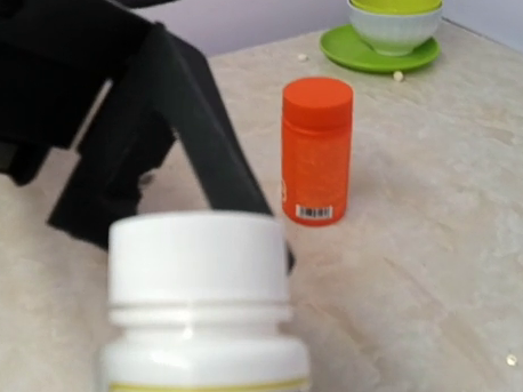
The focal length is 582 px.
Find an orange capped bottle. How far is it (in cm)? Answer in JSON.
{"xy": [317, 151], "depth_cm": 41.1}
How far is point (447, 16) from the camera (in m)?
0.87
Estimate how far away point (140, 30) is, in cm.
16.1
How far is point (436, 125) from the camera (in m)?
0.56
